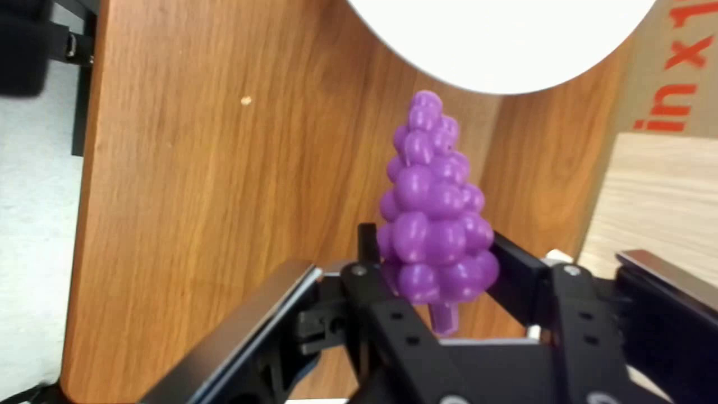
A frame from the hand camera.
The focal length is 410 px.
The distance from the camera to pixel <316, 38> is 237 mm.
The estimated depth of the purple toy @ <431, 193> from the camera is 144 mm.
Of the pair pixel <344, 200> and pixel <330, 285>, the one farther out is pixel <344, 200>.
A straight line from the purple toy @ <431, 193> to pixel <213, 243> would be 153 mm long.
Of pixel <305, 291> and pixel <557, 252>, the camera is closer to pixel <305, 291>.
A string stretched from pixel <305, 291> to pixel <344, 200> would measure 155 mm.
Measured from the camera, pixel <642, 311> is 110 mm away.
